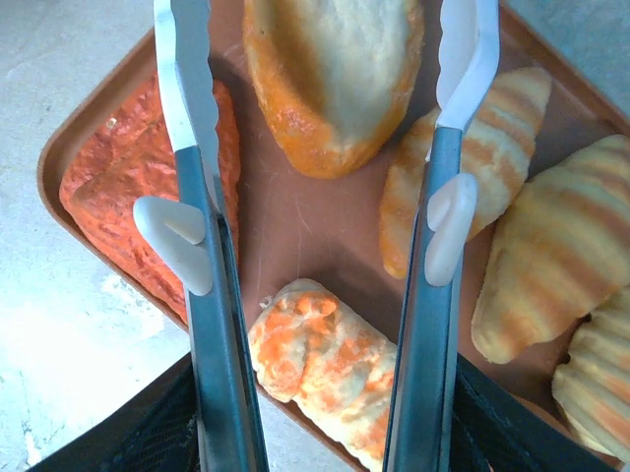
Splitting the picture with one vertical line so the rough orange loaf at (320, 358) and the croissant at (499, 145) land on different sides, which side gets the rough orange loaf: left or right? Answer: Left
When swapping the croissant and the rough orange loaf, which object travels toward the right of the frame: the rough orange loaf or the croissant? Answer: The rough orange loaf
